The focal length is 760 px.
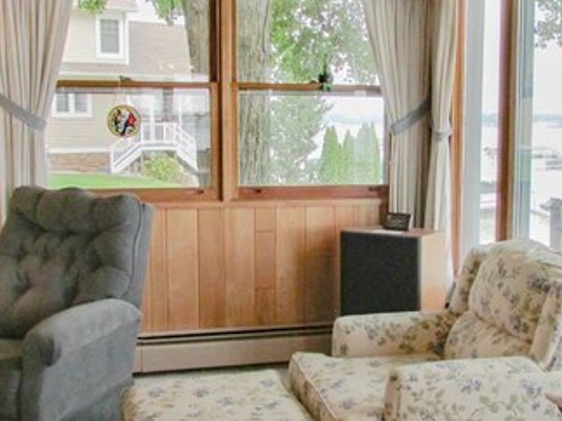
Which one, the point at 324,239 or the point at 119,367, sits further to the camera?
the point at 324,239

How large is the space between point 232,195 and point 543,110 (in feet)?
5.63

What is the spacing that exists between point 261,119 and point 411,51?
3.00 feet

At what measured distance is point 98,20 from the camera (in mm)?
4032

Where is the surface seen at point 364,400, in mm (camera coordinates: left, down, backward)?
(-269, 611, -2413)

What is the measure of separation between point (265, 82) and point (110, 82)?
0.81 metres

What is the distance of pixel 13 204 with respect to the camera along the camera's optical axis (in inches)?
142

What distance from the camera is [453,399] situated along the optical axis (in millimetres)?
2186

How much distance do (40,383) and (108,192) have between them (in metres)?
1.59

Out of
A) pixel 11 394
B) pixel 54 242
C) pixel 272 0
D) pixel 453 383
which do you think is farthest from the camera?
pixel 272 0

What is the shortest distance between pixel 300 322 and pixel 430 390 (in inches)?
83.5

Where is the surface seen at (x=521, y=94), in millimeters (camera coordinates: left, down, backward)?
(-1124, -542, -3468)

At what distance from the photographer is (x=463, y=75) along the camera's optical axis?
4.08 meters

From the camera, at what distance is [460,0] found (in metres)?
3.99

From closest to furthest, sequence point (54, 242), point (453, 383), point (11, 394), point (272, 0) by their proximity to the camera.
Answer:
point (453, 383)
point (11, 394)
point (54, 242)
point (272, 0)

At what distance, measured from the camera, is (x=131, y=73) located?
4075mm

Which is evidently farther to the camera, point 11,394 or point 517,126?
point 517,126

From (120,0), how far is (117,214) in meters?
1.34

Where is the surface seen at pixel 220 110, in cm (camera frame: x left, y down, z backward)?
(32, -54, -413)

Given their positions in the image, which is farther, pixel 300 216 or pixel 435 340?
pixel 300 216

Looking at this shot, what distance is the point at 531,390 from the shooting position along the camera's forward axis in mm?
2225

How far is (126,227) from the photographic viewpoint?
10.8 feet

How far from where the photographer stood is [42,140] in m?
3.90
